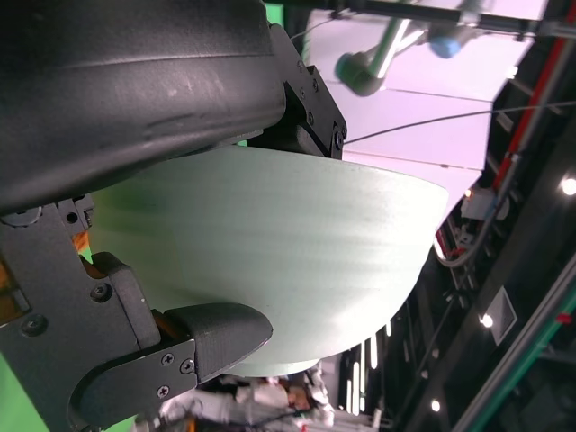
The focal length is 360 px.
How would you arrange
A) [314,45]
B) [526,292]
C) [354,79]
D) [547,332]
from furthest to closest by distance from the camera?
1. [526,292]
2. [547,332]
3. [314,45]
4. [354,79]

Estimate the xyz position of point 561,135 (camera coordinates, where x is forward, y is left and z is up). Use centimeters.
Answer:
(362.1, -278.1, 85.8)

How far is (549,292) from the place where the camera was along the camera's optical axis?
310.2 cm

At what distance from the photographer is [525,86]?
4070 millimetres

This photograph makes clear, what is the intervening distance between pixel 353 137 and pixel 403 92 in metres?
0.365

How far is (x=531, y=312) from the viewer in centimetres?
345.7

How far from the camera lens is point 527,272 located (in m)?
3.566

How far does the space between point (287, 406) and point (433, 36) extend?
2.457 meters

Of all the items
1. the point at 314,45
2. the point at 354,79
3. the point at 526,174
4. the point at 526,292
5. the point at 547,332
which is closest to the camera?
the point at 354,79

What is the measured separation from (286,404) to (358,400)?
2863 millimetres

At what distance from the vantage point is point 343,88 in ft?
6.244

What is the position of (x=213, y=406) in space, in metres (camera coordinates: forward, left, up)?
(2.458, 0.572, -1.331)

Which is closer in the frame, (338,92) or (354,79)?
(354,79)

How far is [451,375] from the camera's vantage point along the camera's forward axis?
13.722 feet

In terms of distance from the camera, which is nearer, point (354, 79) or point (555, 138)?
point (354, 79)

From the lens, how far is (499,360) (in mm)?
3503

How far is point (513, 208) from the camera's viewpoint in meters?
4.087

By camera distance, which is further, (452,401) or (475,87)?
(452,401)

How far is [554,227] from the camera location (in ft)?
11.192

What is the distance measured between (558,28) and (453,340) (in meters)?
4.532

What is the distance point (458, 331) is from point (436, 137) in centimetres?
329.4

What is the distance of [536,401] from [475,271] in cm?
150.4

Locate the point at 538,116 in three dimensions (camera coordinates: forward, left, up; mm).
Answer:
(3792, -2665, 1105)
